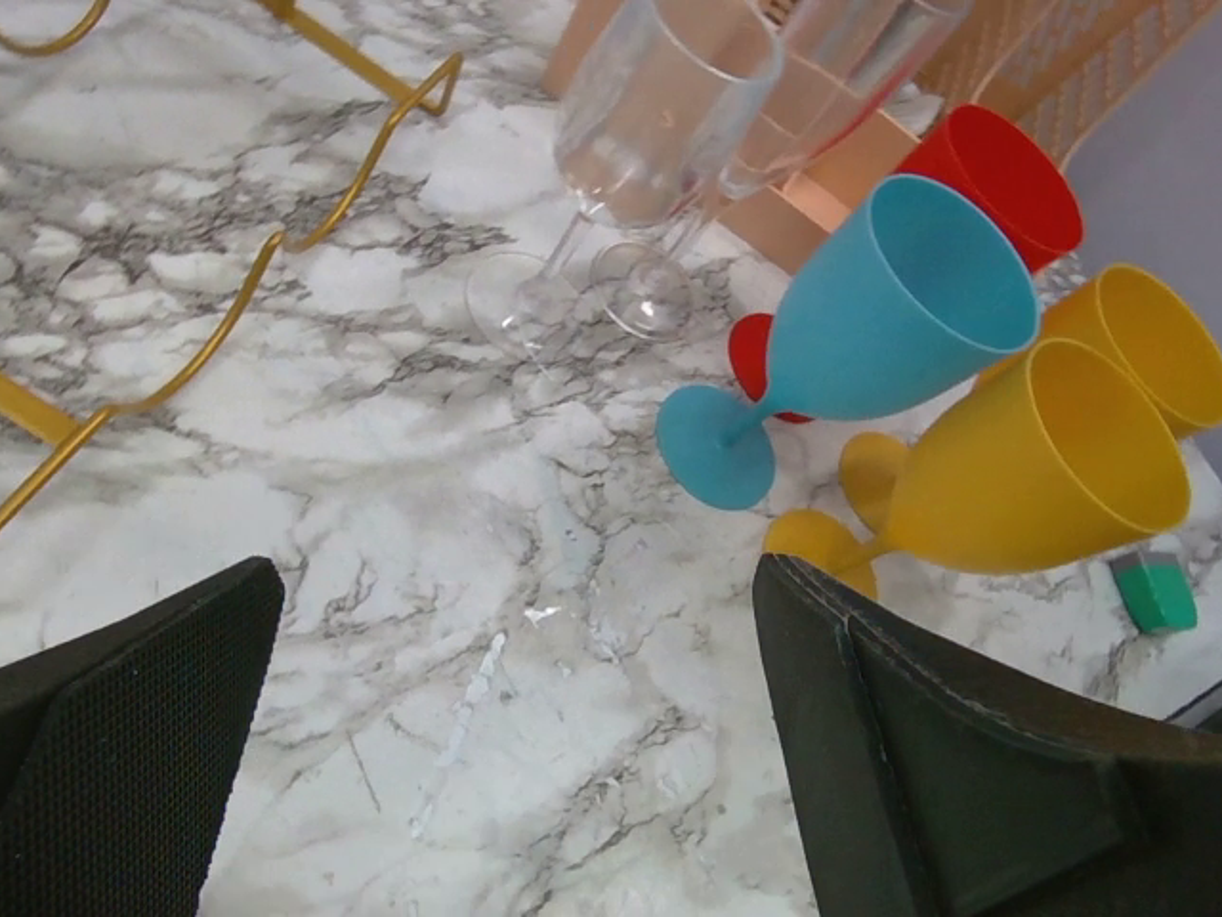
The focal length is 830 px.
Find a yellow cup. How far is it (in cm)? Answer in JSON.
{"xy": [1158, 352], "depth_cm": 38.4}
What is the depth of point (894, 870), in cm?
9.1
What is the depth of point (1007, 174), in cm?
39.5
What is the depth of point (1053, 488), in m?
0.295
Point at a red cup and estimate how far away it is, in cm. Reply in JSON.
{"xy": [1016, 176], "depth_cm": 39.5}
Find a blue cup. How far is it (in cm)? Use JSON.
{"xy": [909, 300], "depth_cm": 29.2}
